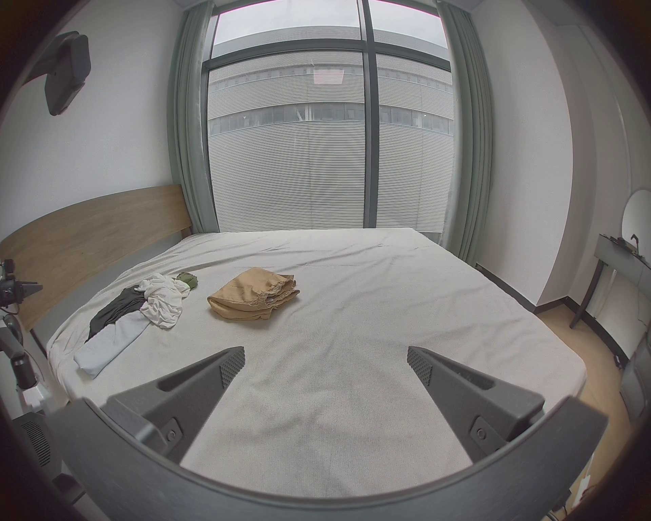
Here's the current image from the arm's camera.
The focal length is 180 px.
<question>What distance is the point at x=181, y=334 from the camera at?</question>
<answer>40.1 cm</answer>
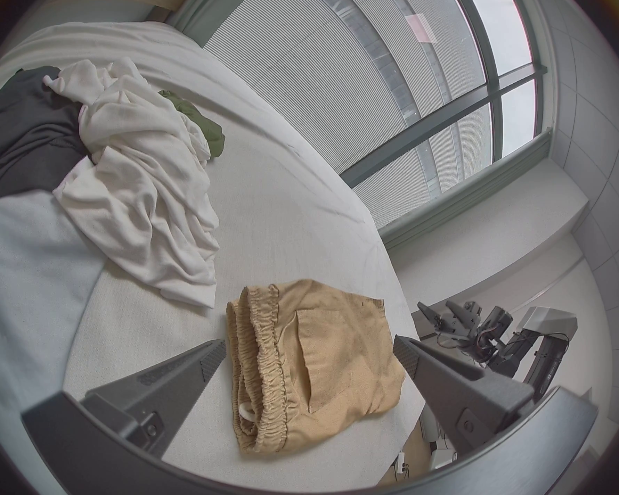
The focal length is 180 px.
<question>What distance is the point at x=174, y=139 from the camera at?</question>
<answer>13.3 cm</answer>
